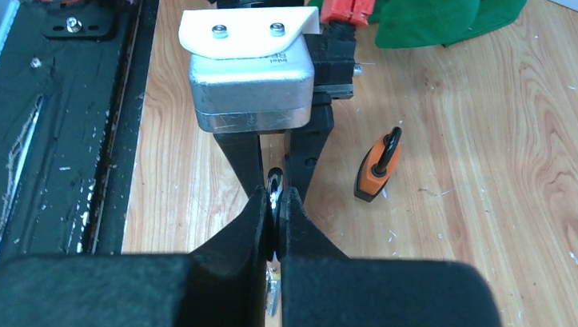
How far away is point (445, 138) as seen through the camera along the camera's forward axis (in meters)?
0.304

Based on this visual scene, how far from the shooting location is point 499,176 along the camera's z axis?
0.953 ft

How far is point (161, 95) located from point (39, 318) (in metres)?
0.316

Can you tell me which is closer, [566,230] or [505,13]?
[566,230]

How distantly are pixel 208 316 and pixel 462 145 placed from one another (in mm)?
306

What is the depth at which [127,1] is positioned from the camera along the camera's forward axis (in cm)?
36.4

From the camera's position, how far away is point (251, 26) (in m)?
0.119

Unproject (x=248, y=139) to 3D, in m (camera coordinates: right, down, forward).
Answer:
(-0.021, -0.013, 0.178)

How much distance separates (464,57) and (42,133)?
0.405m

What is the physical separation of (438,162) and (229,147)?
19.6 centimetres

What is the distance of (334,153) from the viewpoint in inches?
11.77

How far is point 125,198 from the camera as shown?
0.958 feet

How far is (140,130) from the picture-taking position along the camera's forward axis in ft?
1.010

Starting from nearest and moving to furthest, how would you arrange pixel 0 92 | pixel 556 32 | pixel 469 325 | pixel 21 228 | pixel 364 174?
pixel 469 325, pixel 364 174, pixel 21 228, pixel 0 92, pixel 556 32

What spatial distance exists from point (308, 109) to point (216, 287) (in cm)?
9.0

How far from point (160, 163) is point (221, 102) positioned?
0.655 ft

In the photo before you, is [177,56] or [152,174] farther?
[177,56]

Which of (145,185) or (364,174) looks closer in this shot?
(364,174)

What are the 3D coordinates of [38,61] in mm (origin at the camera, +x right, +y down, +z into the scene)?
(-244, -100, 330)

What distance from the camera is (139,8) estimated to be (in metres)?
0.371

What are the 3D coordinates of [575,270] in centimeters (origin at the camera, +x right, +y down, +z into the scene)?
(22.0, 8.2, 26.2)

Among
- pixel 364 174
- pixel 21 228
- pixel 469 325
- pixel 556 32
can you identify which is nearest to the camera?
pixel 469 325

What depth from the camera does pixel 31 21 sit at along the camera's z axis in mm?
350
